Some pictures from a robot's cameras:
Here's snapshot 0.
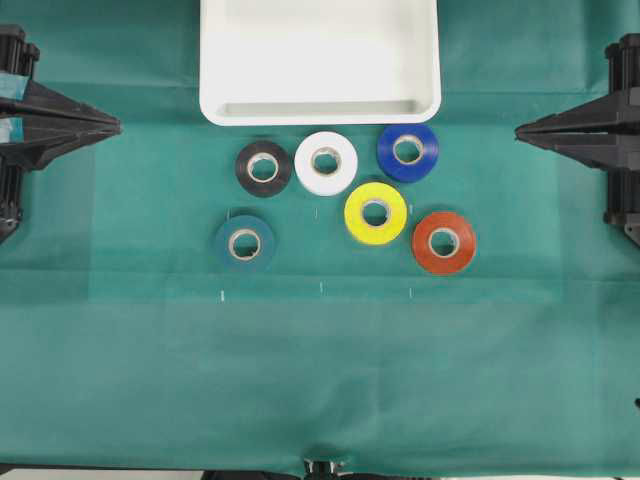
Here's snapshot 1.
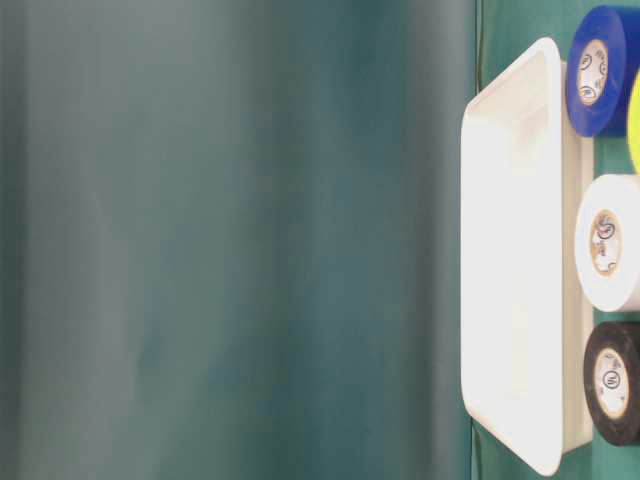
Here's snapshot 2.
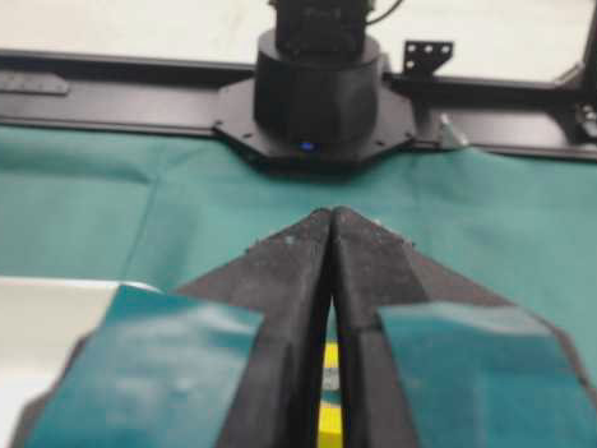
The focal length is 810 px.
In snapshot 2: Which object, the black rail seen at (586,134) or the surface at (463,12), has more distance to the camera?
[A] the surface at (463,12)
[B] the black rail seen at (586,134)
A
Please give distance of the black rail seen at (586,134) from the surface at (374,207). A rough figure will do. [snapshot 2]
1 ft
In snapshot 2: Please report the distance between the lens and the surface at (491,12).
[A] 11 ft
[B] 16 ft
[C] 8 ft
A
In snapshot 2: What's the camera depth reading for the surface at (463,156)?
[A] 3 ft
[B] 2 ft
A
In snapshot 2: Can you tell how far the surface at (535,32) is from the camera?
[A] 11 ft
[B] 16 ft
A
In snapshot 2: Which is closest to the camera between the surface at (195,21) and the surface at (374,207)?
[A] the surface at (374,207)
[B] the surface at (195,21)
A
